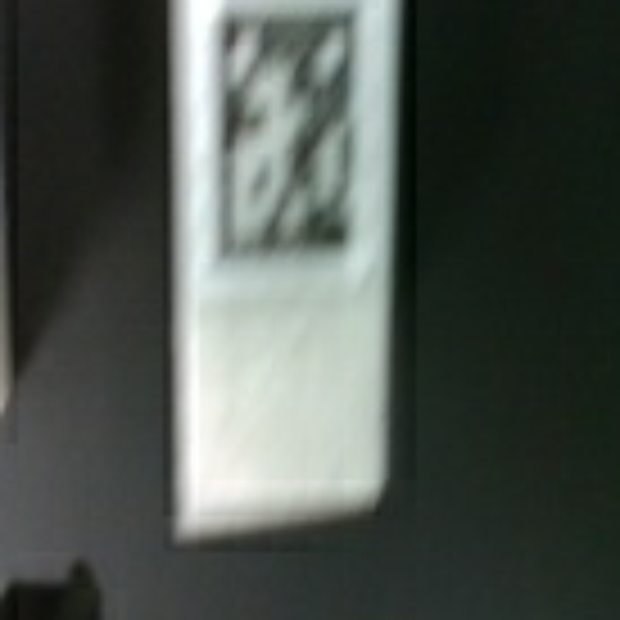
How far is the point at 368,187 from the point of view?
0.10 metres

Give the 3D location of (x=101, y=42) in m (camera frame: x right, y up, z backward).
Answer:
(-0.036, 0.026, -0.127)

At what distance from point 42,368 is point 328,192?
65mm

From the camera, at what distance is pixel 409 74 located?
0.435ft

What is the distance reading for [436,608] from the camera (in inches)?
5.99

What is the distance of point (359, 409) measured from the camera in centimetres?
10.6

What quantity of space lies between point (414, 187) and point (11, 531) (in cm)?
8.5

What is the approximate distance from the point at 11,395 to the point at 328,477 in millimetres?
66

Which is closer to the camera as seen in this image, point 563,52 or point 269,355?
point 269,355

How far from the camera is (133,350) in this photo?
0.14 meters

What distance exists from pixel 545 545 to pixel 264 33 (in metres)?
0.09

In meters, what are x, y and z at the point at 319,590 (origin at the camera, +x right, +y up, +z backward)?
(0.002, -0.033, -0.149)

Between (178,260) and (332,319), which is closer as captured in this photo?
(332,319)

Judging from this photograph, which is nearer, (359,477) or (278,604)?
(359,477)

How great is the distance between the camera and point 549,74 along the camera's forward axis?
13.4 centimetres

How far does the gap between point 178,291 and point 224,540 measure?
0.100 ft

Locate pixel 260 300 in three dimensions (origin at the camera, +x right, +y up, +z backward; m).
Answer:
(-0.007, 0.001, -0.103)

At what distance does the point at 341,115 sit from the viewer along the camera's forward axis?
0.328ft

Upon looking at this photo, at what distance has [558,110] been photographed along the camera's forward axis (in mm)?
136

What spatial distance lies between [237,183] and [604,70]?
7.7 cm

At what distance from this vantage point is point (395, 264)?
13.9cm
